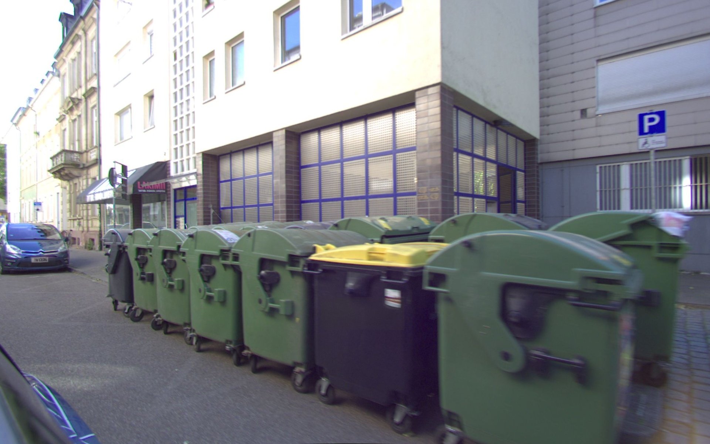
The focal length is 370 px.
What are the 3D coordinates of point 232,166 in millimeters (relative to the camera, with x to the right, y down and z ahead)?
(-3796, -1705, 11951)

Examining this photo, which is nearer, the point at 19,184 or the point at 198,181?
the point at 198,181

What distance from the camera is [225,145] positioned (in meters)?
11.1

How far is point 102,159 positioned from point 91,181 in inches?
96.9

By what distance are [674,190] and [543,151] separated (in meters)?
3.11

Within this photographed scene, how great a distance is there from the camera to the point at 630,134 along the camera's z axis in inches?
370

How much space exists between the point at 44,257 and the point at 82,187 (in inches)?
455

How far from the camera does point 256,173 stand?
36.3 ft

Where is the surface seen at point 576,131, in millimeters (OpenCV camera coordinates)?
(6252, -2376, 10167)

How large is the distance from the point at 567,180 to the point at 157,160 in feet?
47.0

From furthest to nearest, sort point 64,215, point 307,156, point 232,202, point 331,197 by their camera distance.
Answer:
1. point 64,215
2. point 232,202
3. point 307,156
4. point 331,197

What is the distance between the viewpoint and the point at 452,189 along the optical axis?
6.58 m

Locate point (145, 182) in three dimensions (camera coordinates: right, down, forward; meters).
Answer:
(-7.41, -1.33, 13.40)

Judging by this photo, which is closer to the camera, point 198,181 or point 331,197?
point 331,197

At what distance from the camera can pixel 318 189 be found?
359 inches

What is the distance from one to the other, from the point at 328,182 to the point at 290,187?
111 cm

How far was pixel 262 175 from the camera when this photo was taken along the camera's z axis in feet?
35.5

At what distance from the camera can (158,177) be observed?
13.7 m

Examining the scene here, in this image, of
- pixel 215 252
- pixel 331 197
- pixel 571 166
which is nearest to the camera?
pixel 215 252

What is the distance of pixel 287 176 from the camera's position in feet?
30.5

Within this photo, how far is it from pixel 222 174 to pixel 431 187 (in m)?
8.24

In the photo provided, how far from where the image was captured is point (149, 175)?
1355 cm

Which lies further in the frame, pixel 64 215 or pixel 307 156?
pixel 64 215
